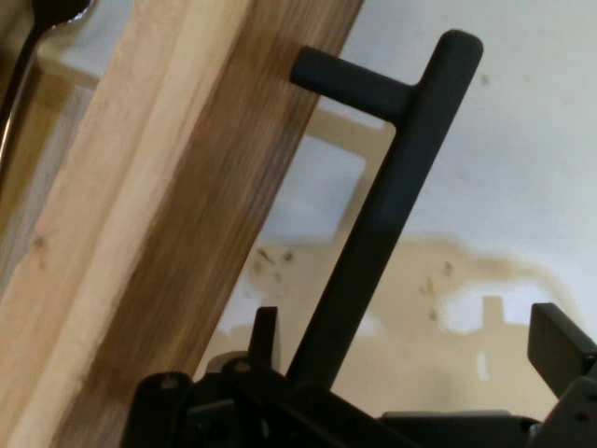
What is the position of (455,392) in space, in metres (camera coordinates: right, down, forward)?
(0.065, 0.071, 0.237)

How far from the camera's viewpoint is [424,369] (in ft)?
0.79

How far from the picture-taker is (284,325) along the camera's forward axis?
253mm

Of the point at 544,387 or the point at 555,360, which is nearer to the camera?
the point at 555,360

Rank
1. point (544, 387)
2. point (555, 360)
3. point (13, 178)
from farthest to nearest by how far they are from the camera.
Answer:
1. point (13, 178)
2. point (544, 387)
3. point (555, 360)

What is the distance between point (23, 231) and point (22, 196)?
1.7cm

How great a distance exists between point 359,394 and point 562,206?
117mm

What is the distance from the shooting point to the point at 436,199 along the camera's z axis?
0.25 meters

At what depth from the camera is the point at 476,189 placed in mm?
245

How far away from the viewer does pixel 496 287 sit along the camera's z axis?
0.782ft

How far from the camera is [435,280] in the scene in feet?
0.80

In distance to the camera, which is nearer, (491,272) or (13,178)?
(491,272)

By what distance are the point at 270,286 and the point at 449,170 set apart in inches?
3.73

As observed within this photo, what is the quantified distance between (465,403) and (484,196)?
0.287 feet

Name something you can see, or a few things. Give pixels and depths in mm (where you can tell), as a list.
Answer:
- metal spoon (37, 28): 286 mm
- handle (392, 187)

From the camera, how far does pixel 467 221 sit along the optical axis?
9.59 inches

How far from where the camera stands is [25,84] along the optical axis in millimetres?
286

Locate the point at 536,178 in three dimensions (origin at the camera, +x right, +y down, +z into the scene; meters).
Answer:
(0.101, -0.019, 0.241)
